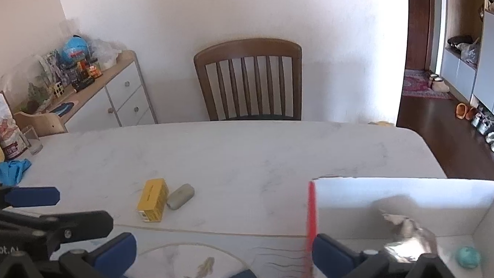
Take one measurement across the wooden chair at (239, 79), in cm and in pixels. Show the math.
True size ≈ 44.4 cm
Edges: (198, 79), (302, 79)
Apparent size = 302 − 198 = 104 px
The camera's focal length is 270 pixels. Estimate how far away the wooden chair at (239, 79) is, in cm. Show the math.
Depth = focal length × true size / apparent size = 270 × 44.4 / 104 = 115.3 cm
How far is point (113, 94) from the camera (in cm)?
105.2
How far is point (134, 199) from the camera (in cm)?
47.6
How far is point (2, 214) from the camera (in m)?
0.124
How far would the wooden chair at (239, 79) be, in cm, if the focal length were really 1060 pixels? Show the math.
Depth = focal length × true size / apparent size = 1060 × 44.4 / 104 = 452.5 cm
